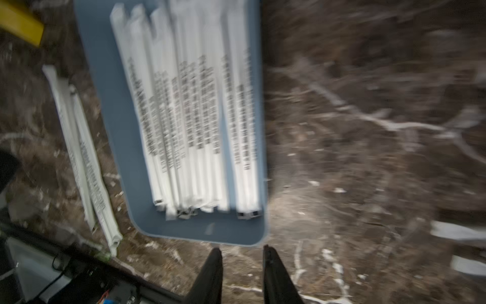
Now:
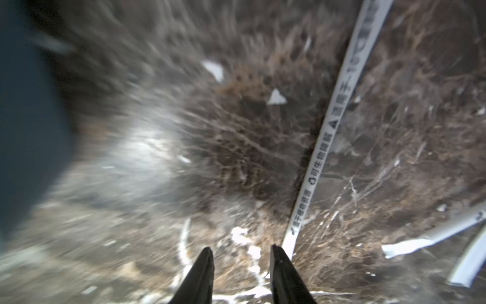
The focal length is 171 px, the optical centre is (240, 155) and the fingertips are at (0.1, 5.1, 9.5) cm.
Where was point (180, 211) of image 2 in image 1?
[297, 236]
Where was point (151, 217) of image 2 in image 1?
[284, 238]
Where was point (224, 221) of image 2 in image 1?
[318, 244]
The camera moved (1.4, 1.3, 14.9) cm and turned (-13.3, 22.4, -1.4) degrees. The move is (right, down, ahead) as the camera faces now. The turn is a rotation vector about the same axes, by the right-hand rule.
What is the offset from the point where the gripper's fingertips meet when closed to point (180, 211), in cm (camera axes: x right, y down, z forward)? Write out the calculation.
In image 1: (297, 236)
Lens distortion: small
Corrected for the turn = (297, 236) rotated by (13.3, -22.4, 1.4) degrees = (225, 189)
Shift in x = 225 - 180 = 45 px
Pixels from centre = 225 - 240 = -15 px
Depth = (focal length * move right - pixels from centre * move ahead) / shift = (171 * 1.4 - (-15) * 14.9) / 45 = (239.4 - (-223.5)) / 45 = 462.9 / 45 = 10.3 cm
Right of the camera ≈ -3.6 cm
Down from the camera ≈ 3.1 cm
Offset = (right, down, depth) - fingertips = (-3.6, 3.1, 10.3) - (0.1, 5.1, 9.5) = (-3.7, -2.0, 0.8) cm
If I closed now, would that point be between the fingertips? no
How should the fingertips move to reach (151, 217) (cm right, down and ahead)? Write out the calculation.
In image 1: (284, 238)
Lens distortion: small
Corrected for the turn = (284, 238) rotated by (13.3, -22.4, 1.4) degrees = (214, 192)
Shift in x = 214 - 151 = 63 px
Pixels from centre = 214 - 240 = -26 px
Depth = (focal length * move right - pixels from centre * move ahead) / shift = (171 * 1.4 - (-26) * 14.9) / 63 = (239.4 - (-387.4)) / 63 = 626.8 / 63 = 9.9 cm
Right of the camera ≈ -5.2 cm
Down from the camera ≈ 3.3 cm
Offset = (right, down, depth) - fingertips = (-5.2, 3.3, 9.9) - (0.1, 5.1, 9.5) = (-5.3, -1.8, 0.4) cm
If I closed now, would that point be between the fingertips? no
